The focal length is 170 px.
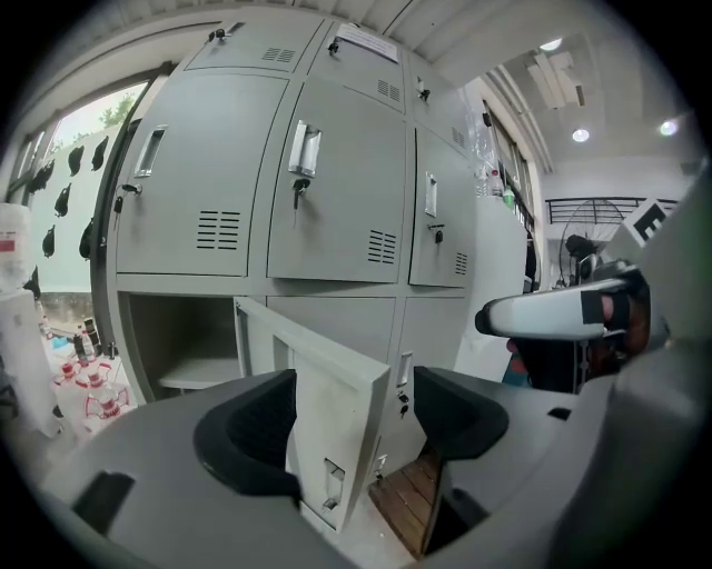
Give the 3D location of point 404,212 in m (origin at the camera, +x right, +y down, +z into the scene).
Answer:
(0.108, -0.162, 0.344)

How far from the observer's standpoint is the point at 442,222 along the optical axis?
0.400m

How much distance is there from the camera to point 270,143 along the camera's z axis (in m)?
0.220

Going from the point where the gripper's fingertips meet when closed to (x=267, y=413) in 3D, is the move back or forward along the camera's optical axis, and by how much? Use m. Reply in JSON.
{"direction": "back", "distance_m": 0.057}

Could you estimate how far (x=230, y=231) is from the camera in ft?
0.725

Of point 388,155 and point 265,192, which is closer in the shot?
point 265,192

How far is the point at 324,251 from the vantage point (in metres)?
0.274

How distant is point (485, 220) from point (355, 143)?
19.49 inches

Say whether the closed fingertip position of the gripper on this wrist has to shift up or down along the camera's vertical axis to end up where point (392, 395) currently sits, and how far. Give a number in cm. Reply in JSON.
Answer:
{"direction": "down", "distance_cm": 24.6}

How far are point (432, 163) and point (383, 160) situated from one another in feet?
0.552

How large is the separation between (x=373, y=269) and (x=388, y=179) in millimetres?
196

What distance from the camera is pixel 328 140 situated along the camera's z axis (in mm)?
251

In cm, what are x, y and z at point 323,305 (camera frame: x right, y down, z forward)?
(-5.7, 3.4, 29.9)

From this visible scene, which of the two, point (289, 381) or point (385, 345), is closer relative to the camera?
point (289, 381)

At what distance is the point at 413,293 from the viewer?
38.8 centimetres

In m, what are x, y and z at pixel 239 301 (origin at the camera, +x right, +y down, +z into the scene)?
(-0.167, 0.022, 0.217)

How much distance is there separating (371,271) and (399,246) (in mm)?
93

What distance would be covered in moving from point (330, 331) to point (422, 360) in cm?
29.9

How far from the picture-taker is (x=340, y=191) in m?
0.272

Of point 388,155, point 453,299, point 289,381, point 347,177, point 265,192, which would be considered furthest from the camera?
point 453,299

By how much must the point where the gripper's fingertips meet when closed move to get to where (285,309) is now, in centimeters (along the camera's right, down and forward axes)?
(-12.6, -1.4, 16.2)

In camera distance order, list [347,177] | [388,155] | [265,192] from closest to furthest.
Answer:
[265,192] → [347,177] → [388,155]

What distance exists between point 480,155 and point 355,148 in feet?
2.078

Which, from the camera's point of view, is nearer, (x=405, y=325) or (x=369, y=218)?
(x=369, y=218)

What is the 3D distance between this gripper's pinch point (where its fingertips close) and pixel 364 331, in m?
0.237

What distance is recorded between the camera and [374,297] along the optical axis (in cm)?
34.3

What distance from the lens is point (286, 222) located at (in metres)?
0.239
